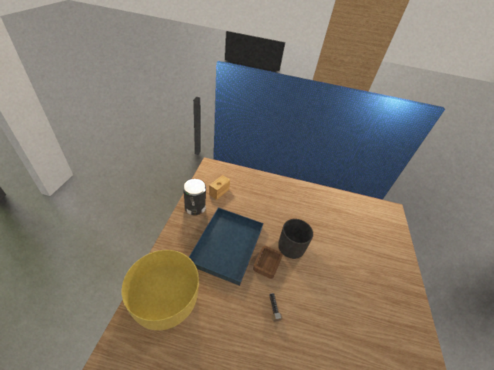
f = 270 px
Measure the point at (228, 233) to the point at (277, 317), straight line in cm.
30.4 cm.
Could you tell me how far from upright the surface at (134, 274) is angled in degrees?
3°.
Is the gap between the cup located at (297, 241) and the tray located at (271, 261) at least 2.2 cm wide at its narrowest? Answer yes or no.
No.
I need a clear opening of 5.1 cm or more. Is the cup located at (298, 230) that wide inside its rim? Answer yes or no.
Yes.
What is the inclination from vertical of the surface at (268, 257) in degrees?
90°.
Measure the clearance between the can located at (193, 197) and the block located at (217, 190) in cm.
4.3 cm.
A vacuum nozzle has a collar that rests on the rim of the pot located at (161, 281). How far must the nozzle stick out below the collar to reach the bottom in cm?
7.7 cm.
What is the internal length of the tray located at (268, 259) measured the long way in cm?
7.1 cm.
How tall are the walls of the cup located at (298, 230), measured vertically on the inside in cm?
8.7 cm.
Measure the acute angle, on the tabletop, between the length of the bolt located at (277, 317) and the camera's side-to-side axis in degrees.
81°.
